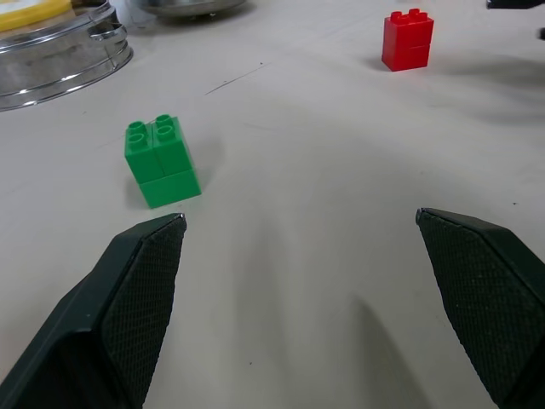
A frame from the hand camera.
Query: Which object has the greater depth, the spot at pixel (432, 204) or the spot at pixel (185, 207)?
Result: the spot at pixel (185, 207)
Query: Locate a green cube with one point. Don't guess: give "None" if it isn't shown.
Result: (162, 160)
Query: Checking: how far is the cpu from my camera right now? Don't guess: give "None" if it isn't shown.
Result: None
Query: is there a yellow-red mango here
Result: no
